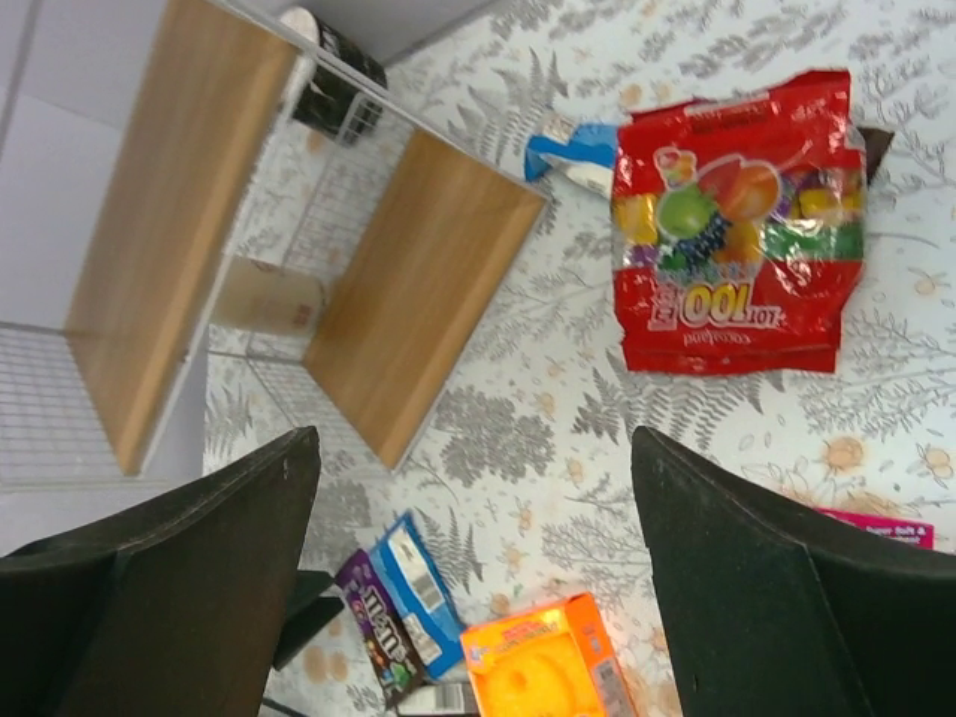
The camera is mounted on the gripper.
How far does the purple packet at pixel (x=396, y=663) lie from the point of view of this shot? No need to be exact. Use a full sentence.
In this image, the depth of the purple packet at pixel (x=396, y=663) is roughly 53 cm.
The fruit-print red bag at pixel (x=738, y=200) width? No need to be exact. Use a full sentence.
The fruit-print red bag at pixel (x=738, y=200) is roughly 14 cm across.
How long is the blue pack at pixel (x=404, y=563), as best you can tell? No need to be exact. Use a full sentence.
Based on the photo, the length of the blue pack at pixel (x=404, y=563) is estimated at 13 cm.
